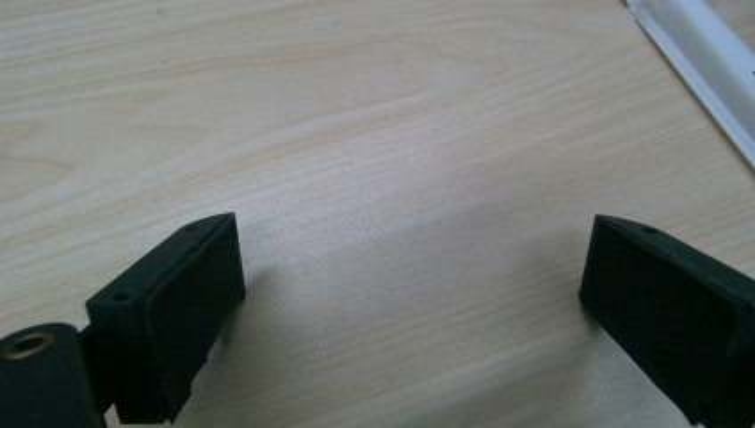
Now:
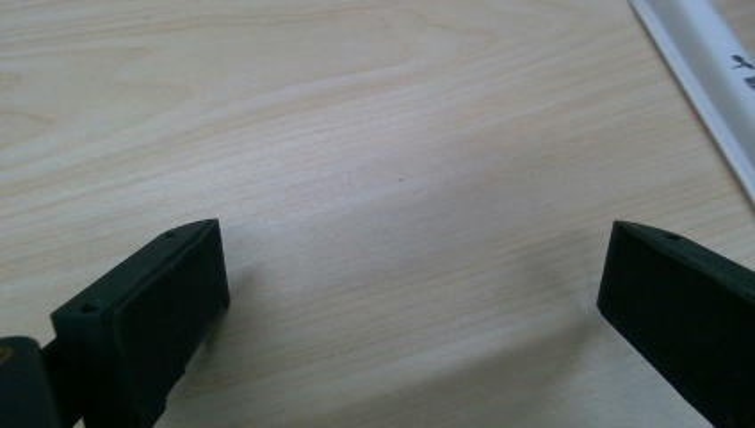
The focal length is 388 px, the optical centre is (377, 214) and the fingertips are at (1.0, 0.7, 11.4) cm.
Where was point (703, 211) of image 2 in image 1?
[741, 231]
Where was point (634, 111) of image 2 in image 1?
[656, 131]
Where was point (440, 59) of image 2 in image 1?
[454, 89]
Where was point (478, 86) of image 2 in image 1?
[494, 113]
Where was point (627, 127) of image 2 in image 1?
[650, 147]
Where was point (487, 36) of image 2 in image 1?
[499, 64]
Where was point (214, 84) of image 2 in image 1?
[230, 123]
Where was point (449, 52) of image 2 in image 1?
[463, 81]
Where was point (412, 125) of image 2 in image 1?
[430, 155]
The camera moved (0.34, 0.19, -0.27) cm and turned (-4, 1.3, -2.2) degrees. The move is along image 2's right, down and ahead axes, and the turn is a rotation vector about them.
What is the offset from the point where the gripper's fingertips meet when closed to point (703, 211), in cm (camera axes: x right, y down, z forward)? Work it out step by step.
Same point in image 1: (741, 231)
Lens distortion: small
Without the rotation = (741, 231) rotated by (4, -1.3, 2.2) degrees = (724, 217)
Shift in x = 724 - 703 = 21 px
Pixels from centre = 724 - 377 = 347 px
Depth = (focal length * move right - pixels from centre * move ahead) / shift = (388 * 0.34 - 347 * (-0.27)) / 21 = (131.92 - (-93.69)) / 21 = 225.61 / 21 = 10.7 cm
Right of the camera = (x - centre x) * depth / focal length = (703 - 377) * 10.7 / 388 = 9.0 cm
Down from the camera = (y - centre y) * depth / focal length = (211 - 214) * 10.7 / 388 = -0.1 cm
From the fingertips = (right, down, depth) - fingertips = (9.0, -0.1, 10.7) - (1.0, 0.7, 11.4) = (8.0, -0.8, -0.7) cm
Between the fingers? no
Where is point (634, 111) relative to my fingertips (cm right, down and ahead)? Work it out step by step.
Same point in image 1: (656, 131)
Lens distortion: small
Without the rotation = (656, 131) rotated by (4, -1.3, 2.2) degrees = (651, 114)
Shift in x = 651 - 634 = 17 px
Pixels from centre = 651 - 377 = 274 px
Depth = (focal length * move right - pixels from centre * move ahead) / shift = (388 * 0.34 - 274 * (-0.27)) / 17 = (131.92 - (-73.98)) / 17 = 205.9 / 17 = 12.1 cm
Right of the camera = (x - centre x) * depth / focal length = (634 - 377) * 12.1 / 388 = 8.0 cm
Down from the camera = (y - centre y) * depth / focal length = (111 - 214) * 12.1 / 388 = -3.2 cm
From the fingertips = (right, down, depth) - fingertips = (8.0, -3.2, 12.1) - (1.0, 0.7, 11.4) = (7.0, -3.9, 0.7) cm
Between the fingers? no
